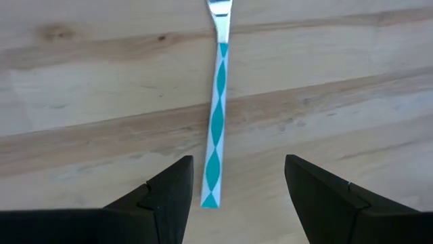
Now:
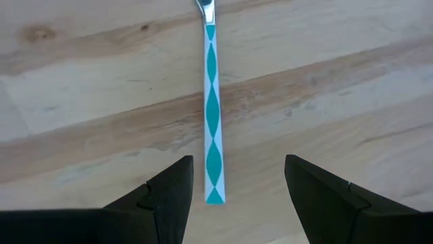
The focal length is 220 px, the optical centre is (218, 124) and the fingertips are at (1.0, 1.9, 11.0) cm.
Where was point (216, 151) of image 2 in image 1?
[216, 158]
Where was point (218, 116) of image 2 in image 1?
[222, 125]
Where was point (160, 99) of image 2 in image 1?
[168, 106]
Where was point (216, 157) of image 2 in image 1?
[216, 164]
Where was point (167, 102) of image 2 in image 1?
[175, 110]
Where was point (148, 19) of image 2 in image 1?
[166, 30]
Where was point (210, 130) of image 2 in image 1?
[213, 138]
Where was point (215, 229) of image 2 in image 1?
[208, 231]
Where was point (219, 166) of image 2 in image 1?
[217, 172]
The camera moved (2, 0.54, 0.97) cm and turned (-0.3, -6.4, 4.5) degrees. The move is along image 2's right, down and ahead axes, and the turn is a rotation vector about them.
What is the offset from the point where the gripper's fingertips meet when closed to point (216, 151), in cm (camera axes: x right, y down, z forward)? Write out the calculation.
In image 1: (216, 158)
Lens distortion: small
With the camera's turn undone = (216, 158) rotated by (0.3, 6.4, -4.5) degrees = (243, 156)
Disparity in x = 243 - 216 = 27 px
Pixels from centre = 243 - 218 = 25 px
Depth = (focal length × move right - pixels from centre × move ahead) / disparity = (220 × 2 - 25 × 0.97) / 27 = (440 - 24.25) / 27 = 415.75 / 27 = 15.4 cm
Right of the camera = (x - centre x) × depth / focal length = (216 - 218) × 15.4 / 220 = -0.1 cm
Down from the camera = (y - centre y) × depth / focal length = (151 - 124) × 15.4 / 220 = 1.9 cm
Offset = (right, down, depth) - fingertips = (-0.1, 1.9, 15.4) - (1.0, 1.9, 11.0) = (-1.1, 0.0, 4.4) cm
Between the fingers? no
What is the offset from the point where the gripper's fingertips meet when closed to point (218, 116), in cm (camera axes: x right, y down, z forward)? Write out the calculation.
In image 1: (222, 125)
Lens distortion: small
With the camera's turn undone = (222, 125) rotated by (0.3, 6.4, -4.5) degrees = (247, 123)
Disparity in x = 247 - 218 = 29 px
Pixels from centre = 247 - 218 = 29 px
Depth = (focal length × move right - pixels from centre × move ahead) / disparity = (220 × 2 - 29 × 0.97) / 29 = (440 - 28.13) / 29 = 411.87 / 29 = 14.2 cm
Right of the camera = (x - centre x) × depth / focal length = (218 - 218) × 14.2 / 220 = 0.0 cm
Down from the camera = (y - centre y) × depth / focal length = (116 - 124) × 14.2 / 220 = -0.5 cm
Offset = (right, down, depth) - fingertips = (0.0, -0.5, 14.2) - (1.0, 1.9, 11.0) = (-1.0, -2.4, 3.2) cm
Between the fingers? no
